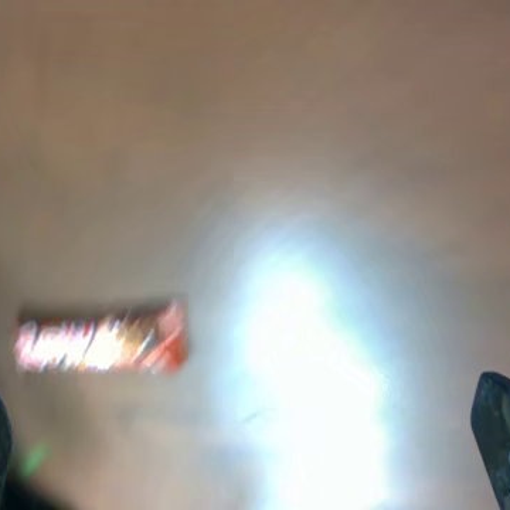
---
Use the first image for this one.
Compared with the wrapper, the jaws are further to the right in the image.
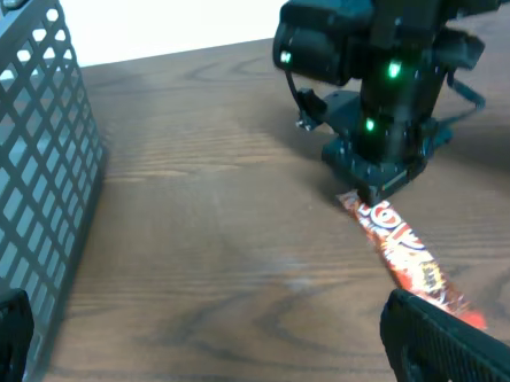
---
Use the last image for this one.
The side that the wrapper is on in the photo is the right.
